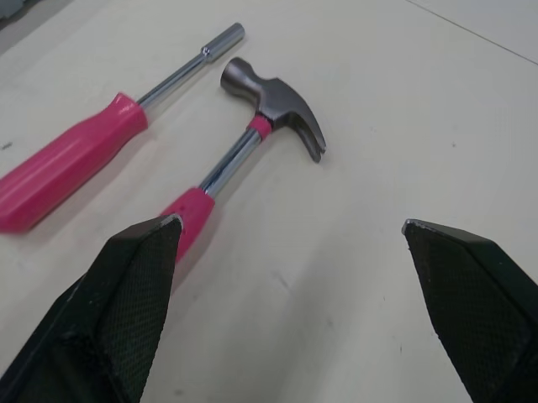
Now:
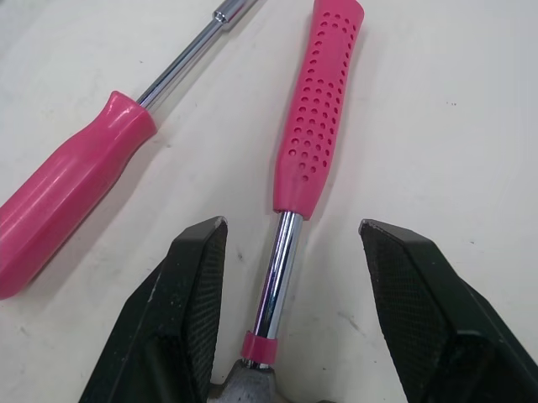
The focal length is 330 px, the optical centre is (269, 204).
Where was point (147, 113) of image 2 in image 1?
[142, 112]
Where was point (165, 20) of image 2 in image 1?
[165, 49]
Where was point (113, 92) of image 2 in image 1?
[119, 93]
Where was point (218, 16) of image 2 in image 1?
[204, 50]
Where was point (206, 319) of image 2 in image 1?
on the gripper
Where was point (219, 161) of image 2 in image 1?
[193, 155]
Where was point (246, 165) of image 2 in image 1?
[214, 160]
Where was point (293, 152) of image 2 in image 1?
moved
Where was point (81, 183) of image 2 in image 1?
[84, 155]
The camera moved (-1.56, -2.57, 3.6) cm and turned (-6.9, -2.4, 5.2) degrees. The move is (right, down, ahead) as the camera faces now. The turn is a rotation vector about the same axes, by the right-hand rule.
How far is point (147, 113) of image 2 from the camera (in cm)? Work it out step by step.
In image 1: (142, 112)
Lens distortion: small
With the camera's turn undone = (142, 112) rotated by (6.9, 2.4, -5.2) degrees = (143, 81)
Disparity in y = 81 - 113 = -32 px
Pixels from centre = 81 - 204 = -123 px
Depth = (focal length × move down - pixels from centre × move ahead) / disparity = (330 × (-2.57) - (-123) × 3.6) / (-32) = (-848.1 - (-442.8)) / (-32) = -405.3 / (-32) = 12.7 cm
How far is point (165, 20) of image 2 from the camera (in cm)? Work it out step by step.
In image 1: (165, 49)
Lens distortion: small
With the camera's turn undone = (165, 49) rotated by (6.9, 2.4, -5.2) degrees = (158, 10)
Disparity in y = 10 - 20 = -10 px
Pixels from centre = 10 - 204 = -194 px
Depth = (focal length × move down - pixels from centre × move ahead) / disparity = (330 × (-2.57) - (-194) × 3.6) / (-10) = (-848.1 - (-698.4)) / (-10) = -149.7 / (-10) = 15.0 cm
